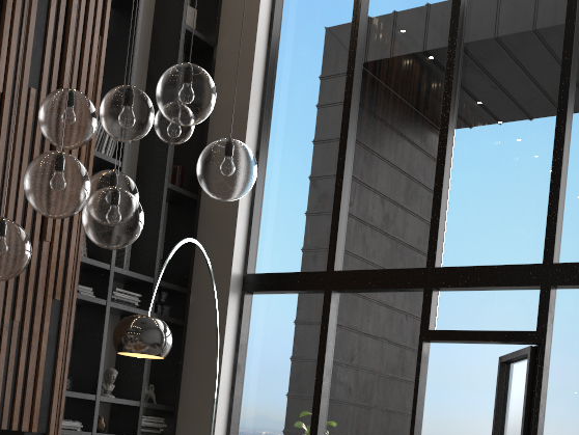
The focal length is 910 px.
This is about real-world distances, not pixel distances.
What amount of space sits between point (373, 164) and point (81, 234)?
239cm

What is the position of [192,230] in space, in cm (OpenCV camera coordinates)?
(-84, 12, 798)

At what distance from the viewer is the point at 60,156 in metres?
3.26

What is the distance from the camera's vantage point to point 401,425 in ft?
22.2

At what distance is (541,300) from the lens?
20.8ft

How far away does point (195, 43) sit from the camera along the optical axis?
27.3ft

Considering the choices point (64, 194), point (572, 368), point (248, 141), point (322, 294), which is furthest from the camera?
point (248, 141)

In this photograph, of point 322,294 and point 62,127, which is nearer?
point 62,127

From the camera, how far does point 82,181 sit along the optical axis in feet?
10.7

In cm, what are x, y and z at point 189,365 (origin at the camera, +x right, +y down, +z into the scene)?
(-85, 125, 767)

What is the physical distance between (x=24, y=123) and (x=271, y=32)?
2.75m

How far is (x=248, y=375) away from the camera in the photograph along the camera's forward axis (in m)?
7.64

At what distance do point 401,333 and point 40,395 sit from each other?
8.96ft

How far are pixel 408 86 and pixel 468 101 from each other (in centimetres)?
54

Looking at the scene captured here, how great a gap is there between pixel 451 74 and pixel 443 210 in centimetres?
101

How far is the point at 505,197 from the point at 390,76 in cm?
147

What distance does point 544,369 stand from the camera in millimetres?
6217

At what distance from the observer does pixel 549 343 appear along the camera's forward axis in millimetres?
6309

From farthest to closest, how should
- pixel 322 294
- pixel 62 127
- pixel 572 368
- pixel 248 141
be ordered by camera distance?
pixel 248 141, pixel 322 294, pixel 572 368, pixel 62 127

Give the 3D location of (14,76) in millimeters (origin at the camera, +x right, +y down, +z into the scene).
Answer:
(-1843, -932, 6254)

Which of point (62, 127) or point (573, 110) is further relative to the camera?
point (573, 110)

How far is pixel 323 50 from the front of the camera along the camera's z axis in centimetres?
809
